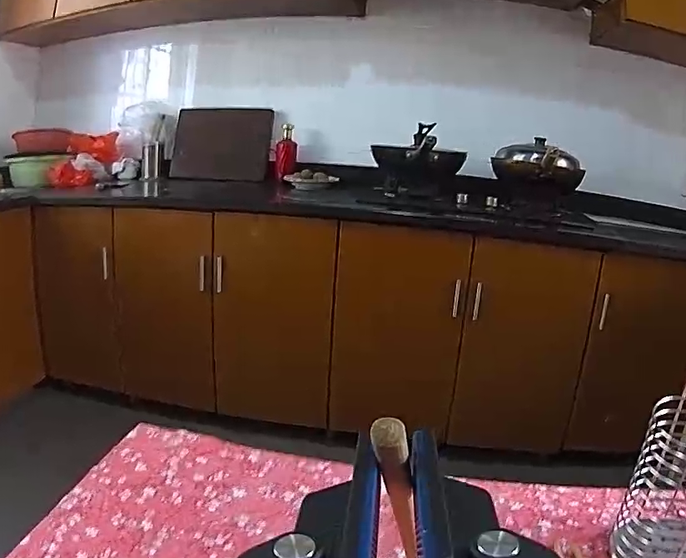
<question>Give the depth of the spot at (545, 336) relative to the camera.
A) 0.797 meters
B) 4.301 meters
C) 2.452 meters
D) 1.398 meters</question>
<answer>D</answer>
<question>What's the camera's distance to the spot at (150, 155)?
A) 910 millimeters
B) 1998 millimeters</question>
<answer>B</answer>
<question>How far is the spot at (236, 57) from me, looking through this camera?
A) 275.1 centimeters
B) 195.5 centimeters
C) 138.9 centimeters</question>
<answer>B</answer>
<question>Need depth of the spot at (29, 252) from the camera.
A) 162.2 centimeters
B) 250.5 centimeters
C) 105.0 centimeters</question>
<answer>A</answer>
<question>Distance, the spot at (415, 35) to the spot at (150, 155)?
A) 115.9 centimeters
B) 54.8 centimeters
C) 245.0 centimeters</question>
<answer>A</answer>
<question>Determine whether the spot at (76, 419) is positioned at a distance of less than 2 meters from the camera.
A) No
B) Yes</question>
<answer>B</answer>
